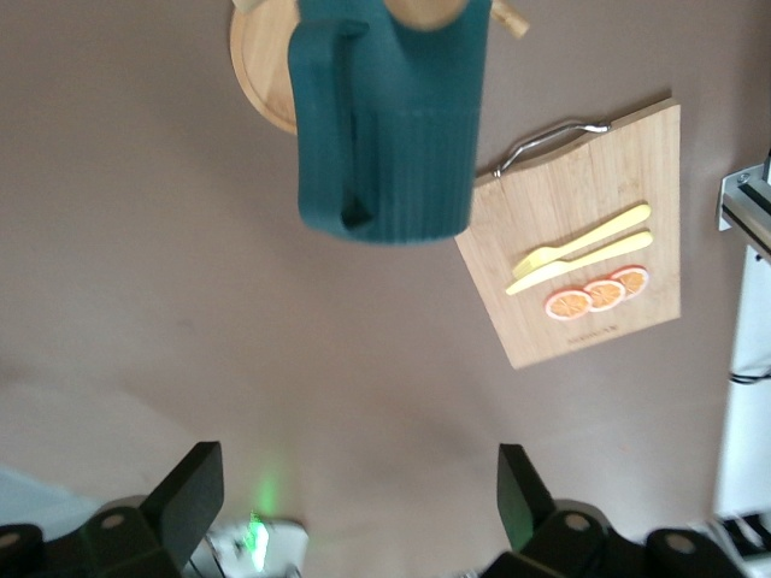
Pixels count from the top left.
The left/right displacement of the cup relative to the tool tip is 1.1 cm right.
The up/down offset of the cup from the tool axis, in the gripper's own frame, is 12.1 cm up.
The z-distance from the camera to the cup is 17.4 cm.
